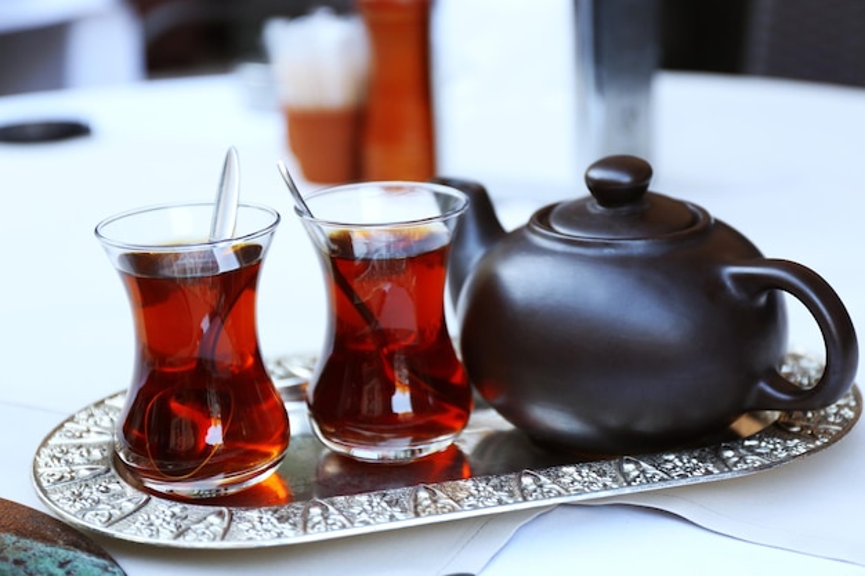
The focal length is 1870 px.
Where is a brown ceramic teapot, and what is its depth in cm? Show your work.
Position in the image: (633, 318)
Edge pixels: (451, 289), (857, 355)
Size in the image = sqrt((857 - 451)**2 + (355 - 289)**2) = 411 px
True size ~ 14.2 cm
Distance from the camera = focal length * true size / size in the image = 1870 * 14.2 / 411 = 64.6 cm
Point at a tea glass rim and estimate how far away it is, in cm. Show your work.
Position in the image: (184, 245)
Edge pixels: (94, 232), (281, 218)
Size in the image = sqrt((281 - 94)**2 + (232 - 218)**2) = 188 px
True size ~ 6.5 cm
Distance from the camera = focal length * true size / size in the image = 1870 * 6.5 / 188 = 64.7 cm
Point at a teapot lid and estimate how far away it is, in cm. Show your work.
Position in the image: (622, 205)
Edge pixels: (556, 206), (699, 213)
Size in the image = sqrt((699 - 556)**2 + (213 - 206)**2) = 143 px
True size ~ 5.0 cm
Distance from the camera = focal length * true size / size in the image = 1870 * 5.0 / 143 = 65.4 cm
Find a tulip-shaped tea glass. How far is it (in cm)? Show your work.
Position in the image: (195, 352)
Edge pixels: (181, 206), (209, 496)
Size in the image = sqrt((209 - 181)**2 + (496 - 206)**2) = 291 px
True size ~ 10.0 cm
Distance from the camera = focal length * true size / size in the image = 1870 * 10.0 / 291 = 64.3 cm
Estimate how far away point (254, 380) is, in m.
0.65
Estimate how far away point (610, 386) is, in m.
0.64
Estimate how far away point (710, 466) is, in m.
0.63
